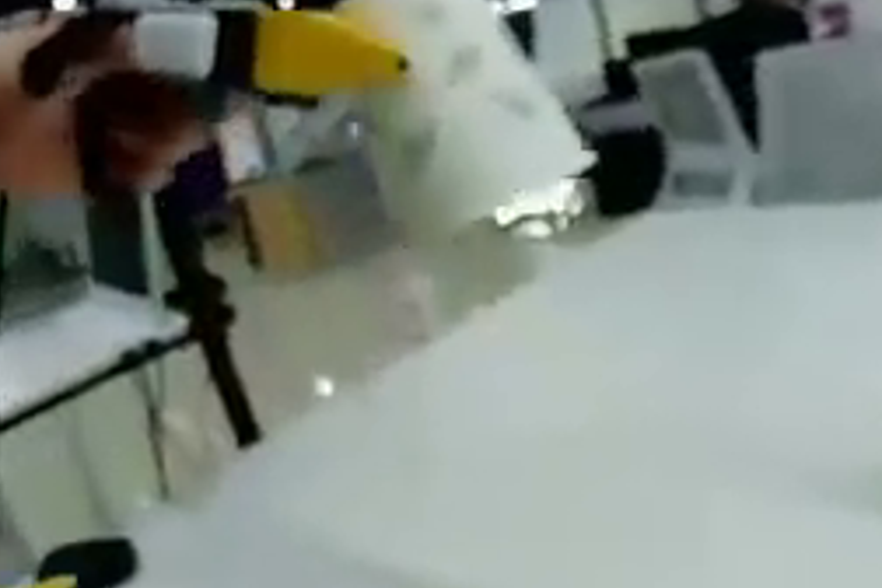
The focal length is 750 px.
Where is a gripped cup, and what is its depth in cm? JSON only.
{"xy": [470, 106], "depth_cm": 21.9}
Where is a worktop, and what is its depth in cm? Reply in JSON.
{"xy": [750, 579], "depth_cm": 37.6}
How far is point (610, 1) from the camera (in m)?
5.26
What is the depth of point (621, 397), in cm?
64.4
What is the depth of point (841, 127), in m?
1.11
